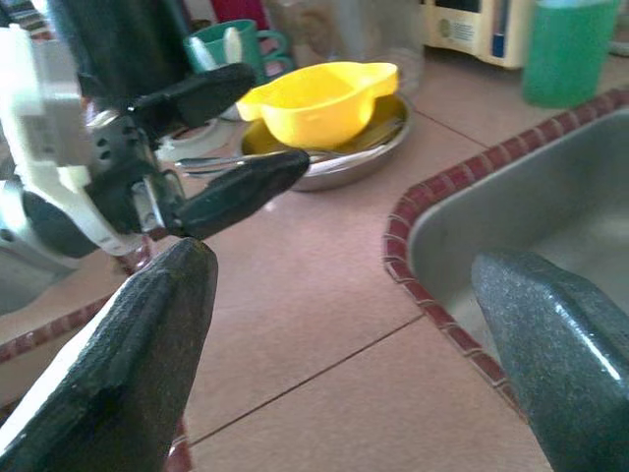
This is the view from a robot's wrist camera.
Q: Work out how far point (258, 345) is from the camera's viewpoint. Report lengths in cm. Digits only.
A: 23.5
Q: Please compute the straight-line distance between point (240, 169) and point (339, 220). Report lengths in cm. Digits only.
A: 12.6
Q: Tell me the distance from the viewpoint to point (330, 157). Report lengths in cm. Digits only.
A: 31.7
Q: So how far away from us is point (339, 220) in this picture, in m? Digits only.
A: 0.303
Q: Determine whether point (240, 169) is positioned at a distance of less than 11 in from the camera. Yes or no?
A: yes
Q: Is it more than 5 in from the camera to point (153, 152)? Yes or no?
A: yes
